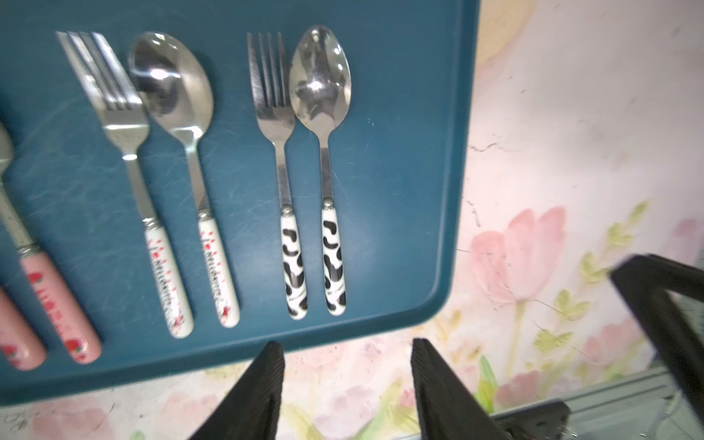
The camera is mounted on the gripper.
[INFO] hand lateral shift for the pink-handled spoon at pixel (x=72, y=324): Left by 17.5 cm
[INFO] fingertip approach offset of the pink-handled spoon at pixel (x=72, y=324): 4.8 cm
